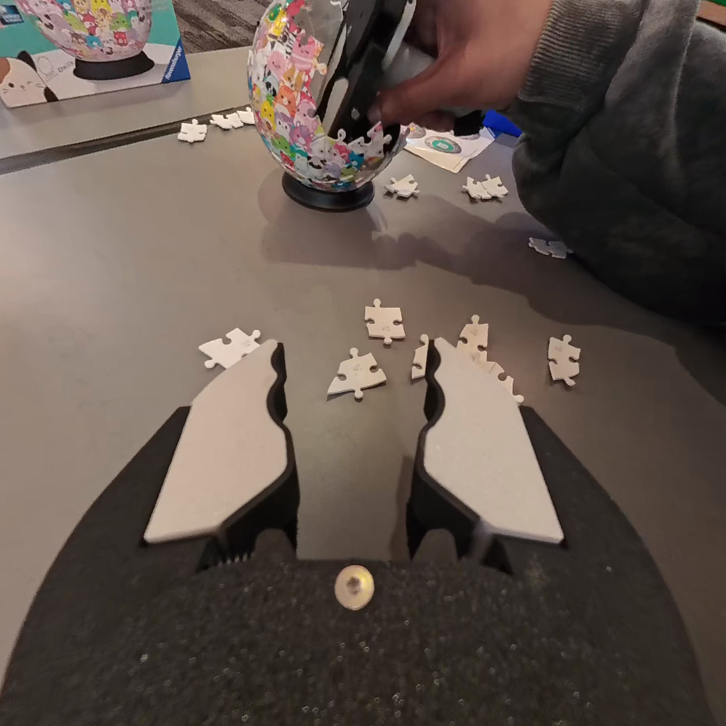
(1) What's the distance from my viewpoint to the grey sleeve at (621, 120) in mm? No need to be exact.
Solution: Close to 194 millimeters.
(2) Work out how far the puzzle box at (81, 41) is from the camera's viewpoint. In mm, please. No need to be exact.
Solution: Somewhere near 317 millimeters.
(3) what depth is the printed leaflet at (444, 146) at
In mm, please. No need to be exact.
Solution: Approximately 391 millimeters.
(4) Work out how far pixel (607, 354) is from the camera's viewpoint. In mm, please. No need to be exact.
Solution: Roughly 249 millimeters.
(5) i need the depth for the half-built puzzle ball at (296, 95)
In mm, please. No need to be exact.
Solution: Around 213 millimeters.
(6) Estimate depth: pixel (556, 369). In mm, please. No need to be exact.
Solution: 232 millimeters from the camera.
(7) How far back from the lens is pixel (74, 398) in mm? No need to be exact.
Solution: Approximately 179 millimeters.
